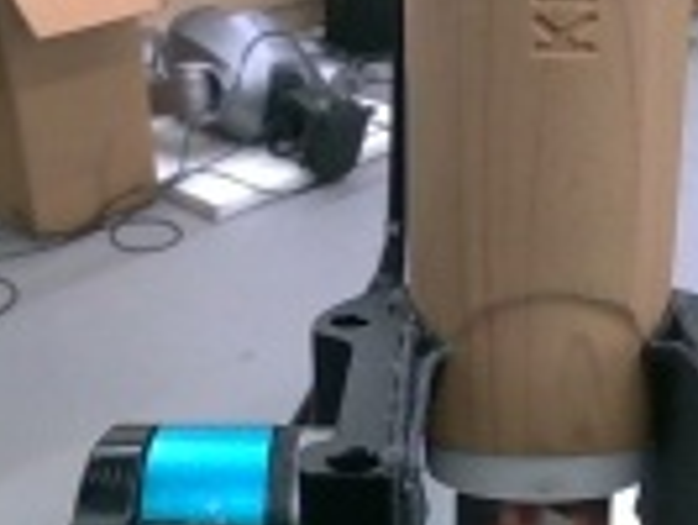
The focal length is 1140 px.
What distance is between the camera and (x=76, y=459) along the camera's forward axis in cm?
161.8

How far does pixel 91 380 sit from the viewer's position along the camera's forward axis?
1.793 metres

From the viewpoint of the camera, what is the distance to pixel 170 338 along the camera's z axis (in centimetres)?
191.3

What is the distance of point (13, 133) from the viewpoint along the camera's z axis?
7.024ft

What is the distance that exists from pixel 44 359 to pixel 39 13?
1.947 ft

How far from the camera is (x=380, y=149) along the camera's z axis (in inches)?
103.16

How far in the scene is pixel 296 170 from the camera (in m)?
2.482

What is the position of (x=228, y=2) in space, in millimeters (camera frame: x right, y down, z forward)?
(-318, -696, 3156)

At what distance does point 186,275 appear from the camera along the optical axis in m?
2.115

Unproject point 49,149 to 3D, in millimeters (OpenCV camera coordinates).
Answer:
(-550, -206, 2174)

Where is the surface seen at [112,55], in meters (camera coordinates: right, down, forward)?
(-0.439, -0.386, 2.207)

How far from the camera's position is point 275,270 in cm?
213.1

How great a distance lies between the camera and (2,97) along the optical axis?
211.4cm
